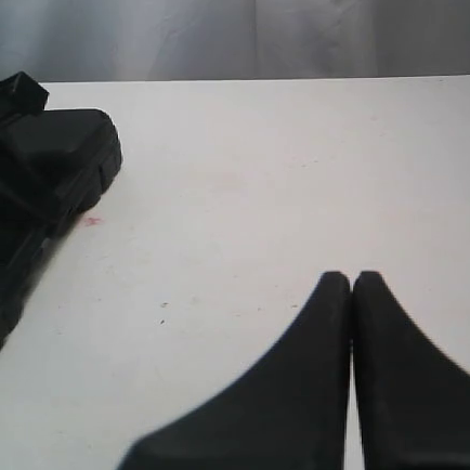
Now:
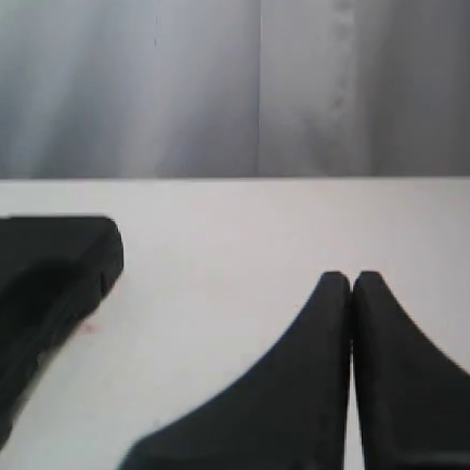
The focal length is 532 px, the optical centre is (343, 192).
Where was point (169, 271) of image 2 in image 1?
[169, 167]
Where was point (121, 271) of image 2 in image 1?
[120, 165]
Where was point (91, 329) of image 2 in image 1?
[94, 221]
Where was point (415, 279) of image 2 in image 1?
[418, 175]
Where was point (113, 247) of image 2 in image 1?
[109, 141]
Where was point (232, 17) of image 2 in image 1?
out of view
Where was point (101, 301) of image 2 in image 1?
[101, 195]
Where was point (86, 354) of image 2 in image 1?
[89, 245]
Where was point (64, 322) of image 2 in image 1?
[65, 213]
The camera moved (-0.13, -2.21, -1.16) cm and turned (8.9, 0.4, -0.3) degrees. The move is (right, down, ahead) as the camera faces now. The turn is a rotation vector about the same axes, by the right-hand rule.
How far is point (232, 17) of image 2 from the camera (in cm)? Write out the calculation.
Same point in image 1: out of view, so can't triangulate
Estimated depth ≈ 77.3 cm
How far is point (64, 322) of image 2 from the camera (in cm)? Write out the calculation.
Same point in image 1: (65, 213)
Lens distortion: small
Without the rotation = (65, 213) rotated by (-8.9, -0.4, 0.3) degrees = (55, 296)
Disparity in y = 296 − 322 = -26 px
Pixels from centre = 296 − 192 = 104 px
Depth = (focal length × move down − pixels from centre × move ahead) / disparity = (532 × (-2.21) − 104 × (-1.16)) / (-26) = (-1175.72 − (-120.64)) / (-26) = -1055.08 / (-26) = 40.6 cm
